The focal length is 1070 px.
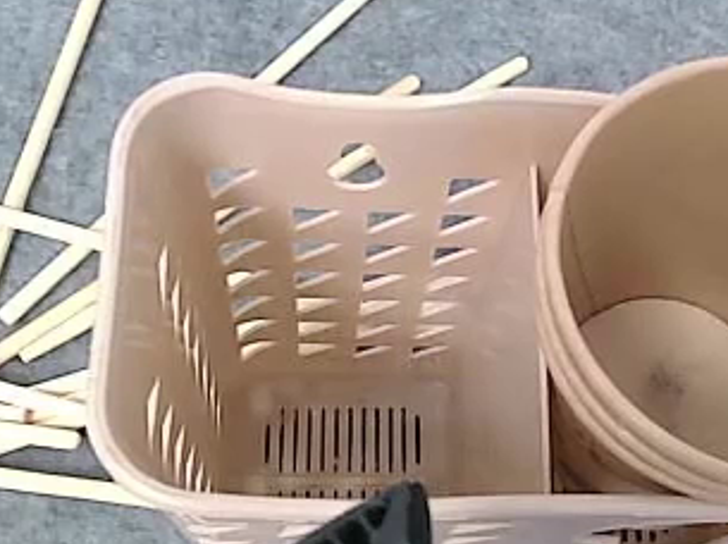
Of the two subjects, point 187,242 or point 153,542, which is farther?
point 153,542

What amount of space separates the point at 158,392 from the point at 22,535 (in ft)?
0.423

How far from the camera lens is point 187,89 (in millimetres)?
186

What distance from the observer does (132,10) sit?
0.376m

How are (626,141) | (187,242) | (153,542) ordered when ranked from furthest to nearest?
1. (153,542)
2. (187,242)
3. (626,141)

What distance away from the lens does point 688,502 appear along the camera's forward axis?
16.2 cm

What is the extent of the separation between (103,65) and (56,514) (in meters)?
0.144

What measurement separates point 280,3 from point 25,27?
0.081 meters

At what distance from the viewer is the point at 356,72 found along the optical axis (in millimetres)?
372

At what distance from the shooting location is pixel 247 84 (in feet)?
0.620

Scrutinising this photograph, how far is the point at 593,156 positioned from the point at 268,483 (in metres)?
0.172

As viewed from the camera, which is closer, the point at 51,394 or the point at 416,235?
the point at 416,235

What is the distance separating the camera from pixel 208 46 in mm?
373

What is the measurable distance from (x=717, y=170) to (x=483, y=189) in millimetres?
46

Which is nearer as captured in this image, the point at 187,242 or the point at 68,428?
the point at 187,242

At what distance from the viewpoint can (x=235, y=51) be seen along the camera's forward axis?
373mm

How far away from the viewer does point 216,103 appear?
7.50 inches

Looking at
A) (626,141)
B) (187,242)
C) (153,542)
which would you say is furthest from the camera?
(153,542)

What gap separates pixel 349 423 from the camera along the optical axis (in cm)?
31.8

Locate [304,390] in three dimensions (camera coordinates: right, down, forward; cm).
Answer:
(-1.7, 3.4, 31.7)

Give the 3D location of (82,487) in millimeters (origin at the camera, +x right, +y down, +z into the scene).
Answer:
(-77, 60, 307)

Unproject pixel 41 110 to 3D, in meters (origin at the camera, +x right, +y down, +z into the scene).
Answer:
(-0.098, -0.049, 0.357)

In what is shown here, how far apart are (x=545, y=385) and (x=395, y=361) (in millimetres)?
121
